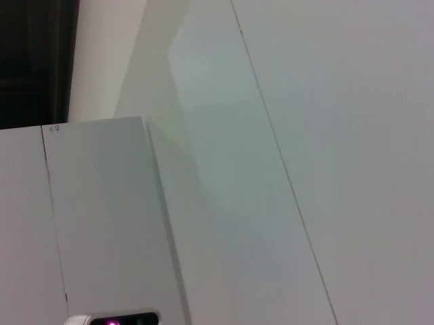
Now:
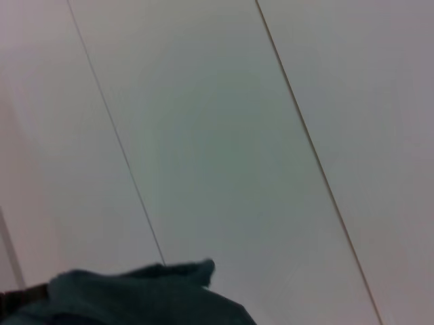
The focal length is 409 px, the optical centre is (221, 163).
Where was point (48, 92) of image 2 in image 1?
[233, 151]
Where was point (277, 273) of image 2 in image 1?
out of view
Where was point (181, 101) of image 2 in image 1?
[379, 168]
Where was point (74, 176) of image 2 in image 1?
[253, 234]
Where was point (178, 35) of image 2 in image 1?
[378, 98]
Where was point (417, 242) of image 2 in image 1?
out of view
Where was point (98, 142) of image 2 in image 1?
[279, 203]
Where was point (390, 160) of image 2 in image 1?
out of view
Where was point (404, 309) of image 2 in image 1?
out of view
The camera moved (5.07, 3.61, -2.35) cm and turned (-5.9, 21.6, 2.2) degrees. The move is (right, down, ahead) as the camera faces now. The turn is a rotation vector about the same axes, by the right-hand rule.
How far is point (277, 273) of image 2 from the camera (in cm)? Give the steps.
Match in image 1: out of view, so can't triangulate
Depth by eye ≈ 56.8 cm
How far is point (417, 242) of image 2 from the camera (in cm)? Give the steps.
Match in image 1: out of view, so can't triangulate
Depth by eye ≈ 44.5 cm
